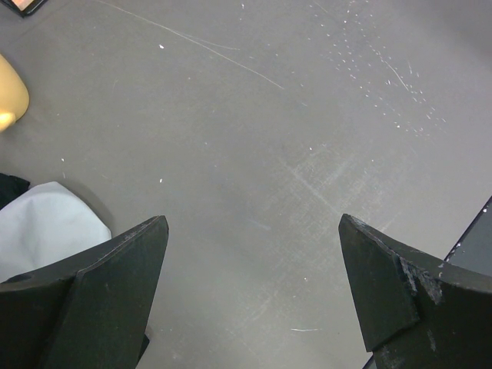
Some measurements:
1. So is the yellow mug left of the fingers, or right of them?
left
